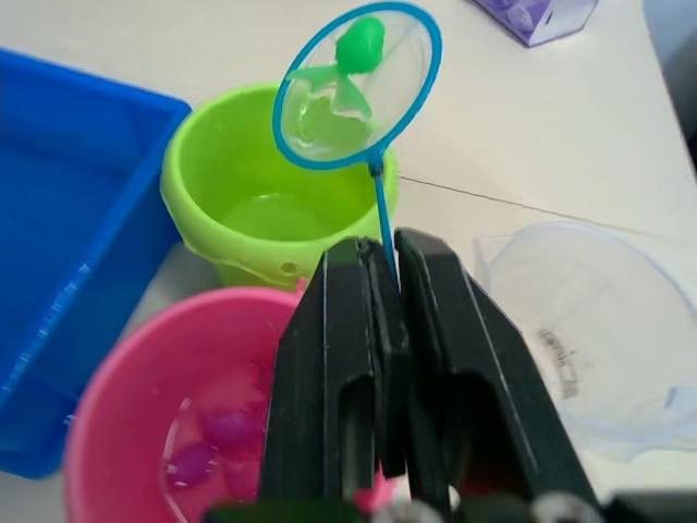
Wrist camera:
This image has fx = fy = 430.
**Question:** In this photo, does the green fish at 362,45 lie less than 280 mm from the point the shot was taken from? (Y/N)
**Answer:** Y.

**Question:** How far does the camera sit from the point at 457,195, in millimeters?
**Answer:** 352 mm, roughly.

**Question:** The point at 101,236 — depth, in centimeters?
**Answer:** It's roughly 19.9 cm from the lens.

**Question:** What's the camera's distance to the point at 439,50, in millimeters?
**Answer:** Looks like 155 mm.

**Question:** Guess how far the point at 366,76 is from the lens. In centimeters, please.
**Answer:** Estimated at 16.3 cm.

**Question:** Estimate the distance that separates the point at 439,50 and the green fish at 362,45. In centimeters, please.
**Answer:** Around 2.9 cm.

